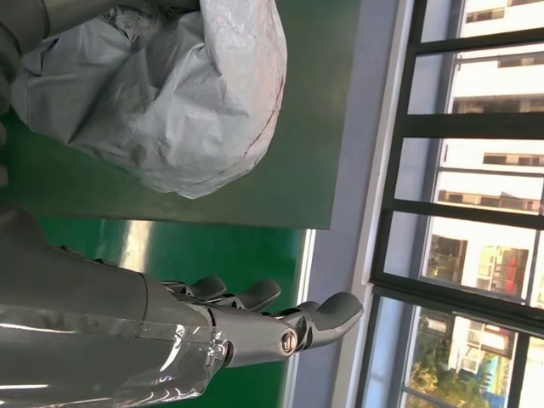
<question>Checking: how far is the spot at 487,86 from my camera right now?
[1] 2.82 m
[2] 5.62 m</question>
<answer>[1]</answer>
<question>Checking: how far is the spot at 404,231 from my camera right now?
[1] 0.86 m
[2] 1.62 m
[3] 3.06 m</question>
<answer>[3]</answer>
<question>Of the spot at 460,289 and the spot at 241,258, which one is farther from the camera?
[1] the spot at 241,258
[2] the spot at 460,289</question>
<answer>[2]</answer>
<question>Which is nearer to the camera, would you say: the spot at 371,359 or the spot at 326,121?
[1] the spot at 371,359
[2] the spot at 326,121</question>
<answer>[2]</answer>
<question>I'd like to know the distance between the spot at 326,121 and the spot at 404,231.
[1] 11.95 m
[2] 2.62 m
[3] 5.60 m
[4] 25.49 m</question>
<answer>[2]</answer>
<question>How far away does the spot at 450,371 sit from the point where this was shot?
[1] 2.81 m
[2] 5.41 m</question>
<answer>[1]</answer>
